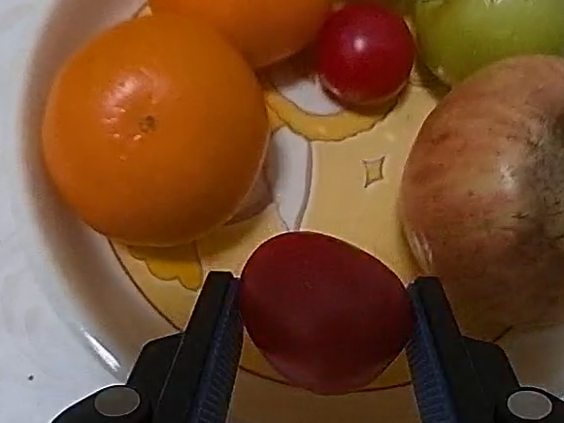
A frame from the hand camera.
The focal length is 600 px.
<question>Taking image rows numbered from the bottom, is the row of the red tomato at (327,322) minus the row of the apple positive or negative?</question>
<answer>negative</answer>
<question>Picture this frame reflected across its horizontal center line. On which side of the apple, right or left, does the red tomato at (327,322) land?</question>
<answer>left</answer>
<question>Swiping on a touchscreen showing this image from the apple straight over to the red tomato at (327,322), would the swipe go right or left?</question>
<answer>left</answer>
